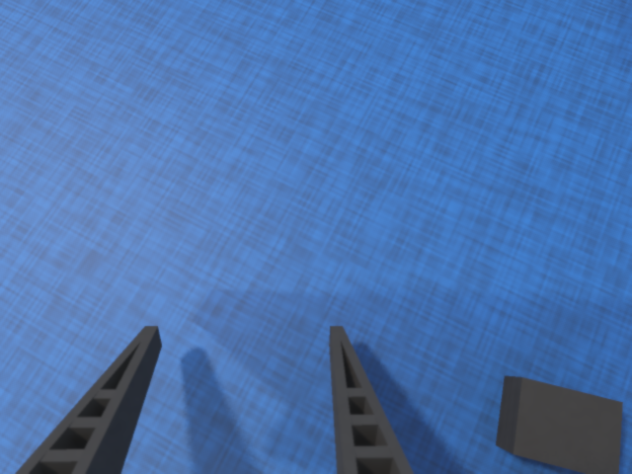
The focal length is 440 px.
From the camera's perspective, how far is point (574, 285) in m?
0.120

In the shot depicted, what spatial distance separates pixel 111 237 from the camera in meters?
0.128

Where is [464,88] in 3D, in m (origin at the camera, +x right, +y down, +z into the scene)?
(0.047, -0.047, 0.138)

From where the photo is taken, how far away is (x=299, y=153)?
0.133 meters

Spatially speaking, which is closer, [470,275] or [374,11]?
[470,275]

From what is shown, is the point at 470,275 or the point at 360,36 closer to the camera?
the point at 470,275

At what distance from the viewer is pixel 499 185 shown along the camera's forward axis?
129 mm

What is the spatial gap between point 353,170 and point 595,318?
0.078 meters

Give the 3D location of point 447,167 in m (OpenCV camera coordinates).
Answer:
(0.039, -0.021, 0.131)

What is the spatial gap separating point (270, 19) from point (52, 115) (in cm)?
7.7

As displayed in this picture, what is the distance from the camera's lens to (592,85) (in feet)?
0.450

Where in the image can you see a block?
[560,426]

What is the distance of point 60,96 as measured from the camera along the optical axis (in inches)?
5.56

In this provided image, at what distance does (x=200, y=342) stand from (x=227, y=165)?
0.172ft

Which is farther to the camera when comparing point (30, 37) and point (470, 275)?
point (30, 37)

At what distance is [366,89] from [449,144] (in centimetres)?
3.1

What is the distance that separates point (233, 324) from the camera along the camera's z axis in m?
0.120

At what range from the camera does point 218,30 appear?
0.481 feet
